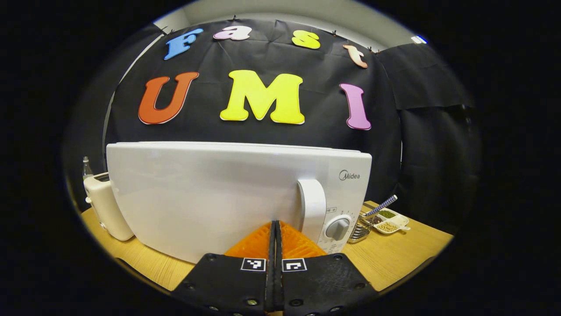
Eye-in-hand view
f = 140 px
Can you tell how far pixel (x=292, y=154) is from the camera, in mm?
=> 129mm
What's the distance from my viewpoint to pixel (x=266, y=59), in mm?
=> 501mm
Is pixel (x=268, y=206) or pixel (x=296, y=92) the nearer one?
=> pixel (x=268, y=206)
At what distance from the camera does pixel (x=337, y=160) appear, in mm?
=> 136mm
Depth to pixel (x=236, y=202), please. (Unit: mm)
=> 127mm
Is the gap between the camera and pixel (x=321, y=112) smaller than 310mm?
=> no
